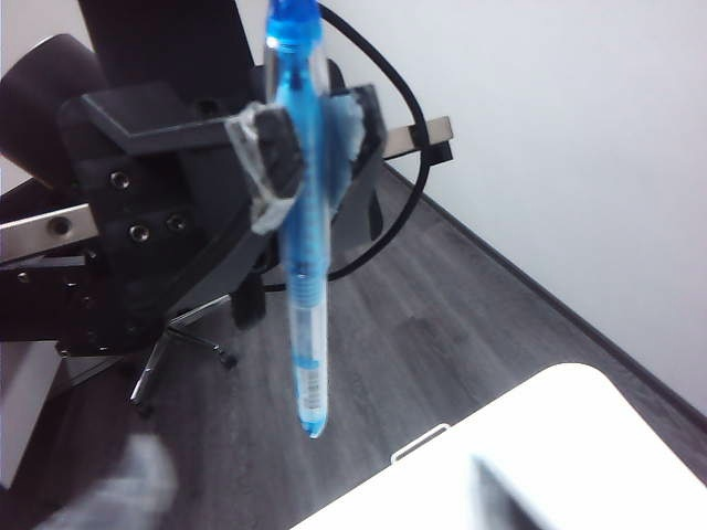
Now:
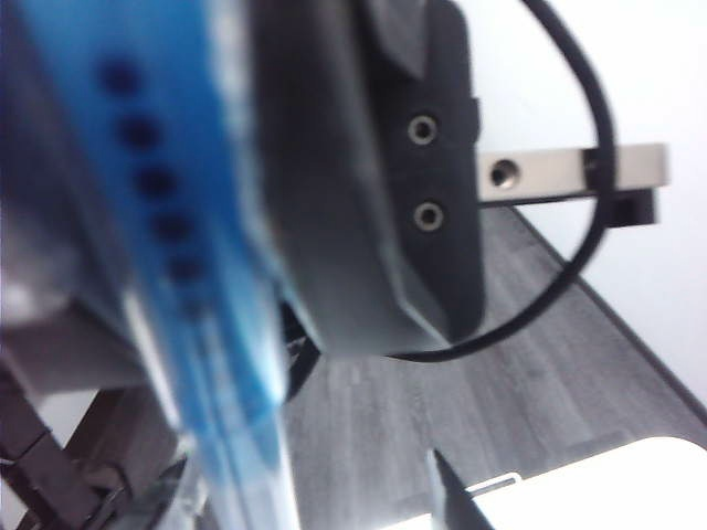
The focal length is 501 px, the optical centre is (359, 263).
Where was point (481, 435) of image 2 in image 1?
[421, 405]
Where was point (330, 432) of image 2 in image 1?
[279, 435]
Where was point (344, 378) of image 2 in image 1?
[284, 380]
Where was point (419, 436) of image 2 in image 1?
[365, 419]
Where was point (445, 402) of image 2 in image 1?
[384, 382]
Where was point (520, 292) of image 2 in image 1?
[436, 267]
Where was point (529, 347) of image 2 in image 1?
[451, 315]
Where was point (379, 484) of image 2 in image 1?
[335, 472]
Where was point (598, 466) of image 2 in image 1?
[511, 399]
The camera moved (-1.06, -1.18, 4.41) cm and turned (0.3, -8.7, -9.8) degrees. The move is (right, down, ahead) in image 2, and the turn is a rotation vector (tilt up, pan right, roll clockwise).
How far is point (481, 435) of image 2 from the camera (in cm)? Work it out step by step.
In image 1: (421, 405)
Lens distortion: small
Without the rotation = (421, 405) rotated by (-0.3, 8.7, 9.8) degrees = (474, 427)
Shift in y = 427 - 435 = -8 px, too small to triangulate
Depth ≈ 154.1 cm
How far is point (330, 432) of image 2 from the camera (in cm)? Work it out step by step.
In image 1: (279, 435)
Lens distortion: small
Without the rotation = (279, 435) rotated by (-0.3, 8.7, 9.8) degrees = (328, 426)
Shift in y = 426 - 432 = -6 px, too small to triangulate
Depth ≈ 181.4 cm
